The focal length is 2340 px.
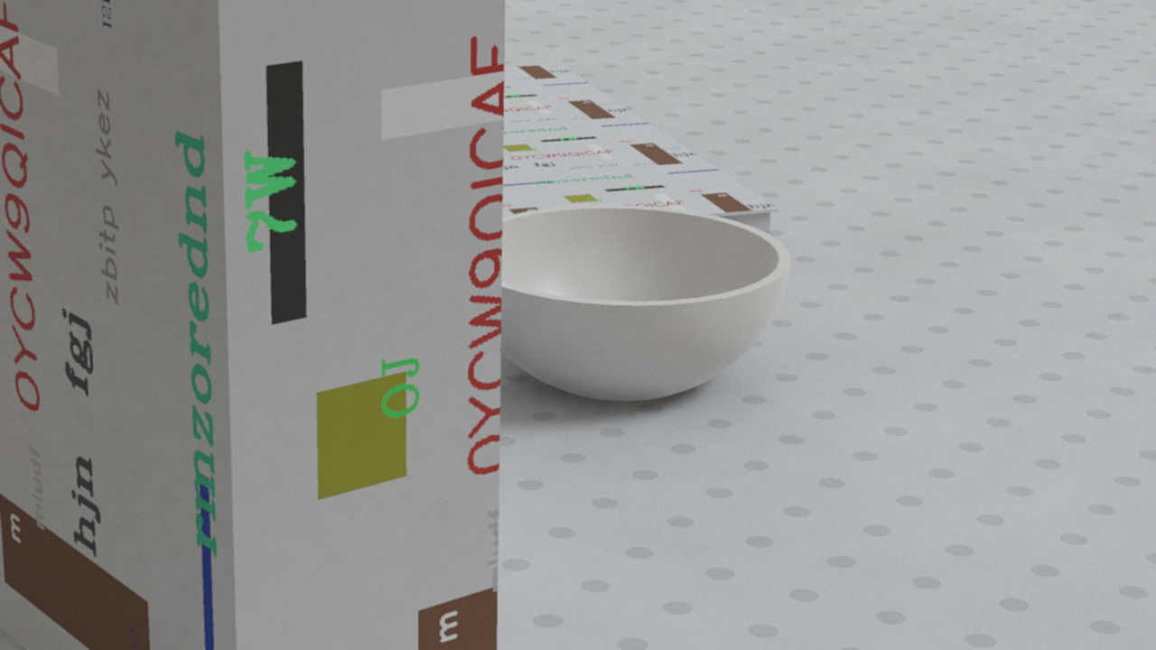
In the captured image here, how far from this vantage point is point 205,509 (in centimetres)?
38.8

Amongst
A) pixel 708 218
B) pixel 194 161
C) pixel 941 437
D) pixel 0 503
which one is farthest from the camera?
pixel 708 218

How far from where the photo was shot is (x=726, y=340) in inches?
22.84

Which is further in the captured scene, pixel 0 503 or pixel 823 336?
pixel 823 336

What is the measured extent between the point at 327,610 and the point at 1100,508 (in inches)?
8.50

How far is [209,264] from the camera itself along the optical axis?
0.371 meters

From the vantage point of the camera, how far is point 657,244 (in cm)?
64.3

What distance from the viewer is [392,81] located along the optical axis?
0.377m

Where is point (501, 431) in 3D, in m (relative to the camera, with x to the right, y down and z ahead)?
(-0.019, 0.026, 0.577)

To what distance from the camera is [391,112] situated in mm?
379

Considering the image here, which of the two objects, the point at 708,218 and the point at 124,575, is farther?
the point at 708,218

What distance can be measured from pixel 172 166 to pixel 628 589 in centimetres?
16.3

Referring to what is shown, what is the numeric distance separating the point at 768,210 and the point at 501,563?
0.831ft

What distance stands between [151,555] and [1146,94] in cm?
62.1

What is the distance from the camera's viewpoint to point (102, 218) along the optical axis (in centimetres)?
39.8

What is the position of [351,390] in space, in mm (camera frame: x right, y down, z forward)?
(-38, 11, 389)

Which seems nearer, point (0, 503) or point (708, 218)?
point (0, 503)

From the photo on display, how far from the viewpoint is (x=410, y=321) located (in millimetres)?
393

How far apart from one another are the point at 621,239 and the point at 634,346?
0.079 m

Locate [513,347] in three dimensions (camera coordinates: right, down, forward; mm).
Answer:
(-16, 6, 586)

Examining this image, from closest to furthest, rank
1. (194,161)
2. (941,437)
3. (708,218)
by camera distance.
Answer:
1. (194,161)
2. (941,437)
3. (708,218)

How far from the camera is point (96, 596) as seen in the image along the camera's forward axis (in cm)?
42.9

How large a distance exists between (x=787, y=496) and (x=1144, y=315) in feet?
0.584
